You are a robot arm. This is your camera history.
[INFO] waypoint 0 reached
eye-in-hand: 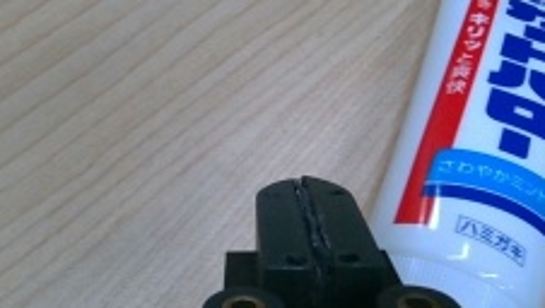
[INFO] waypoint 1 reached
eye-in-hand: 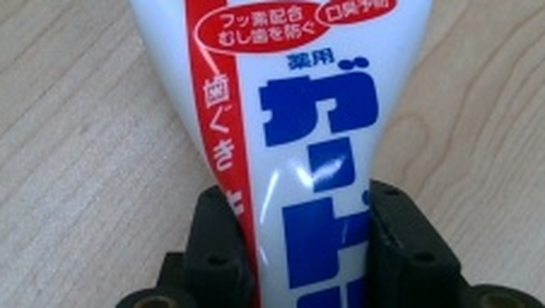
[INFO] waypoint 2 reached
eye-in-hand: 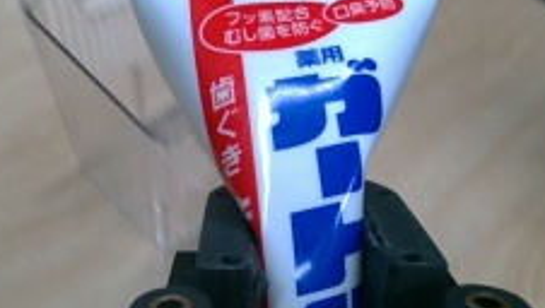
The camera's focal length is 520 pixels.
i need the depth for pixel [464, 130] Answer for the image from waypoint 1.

About 0.131 m from the camera.

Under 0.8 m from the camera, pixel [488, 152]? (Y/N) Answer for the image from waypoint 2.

Y

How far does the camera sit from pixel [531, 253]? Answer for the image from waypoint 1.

Somewhere near 0.130 m.

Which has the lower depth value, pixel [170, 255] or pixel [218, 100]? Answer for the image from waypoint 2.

Pixel [218, 100].

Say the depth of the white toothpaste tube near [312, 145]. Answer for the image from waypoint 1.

Maybe 0.086 m.

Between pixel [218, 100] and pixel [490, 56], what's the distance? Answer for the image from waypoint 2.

About 0.391 m apart.

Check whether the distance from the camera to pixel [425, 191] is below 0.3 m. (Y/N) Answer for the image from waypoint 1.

Y

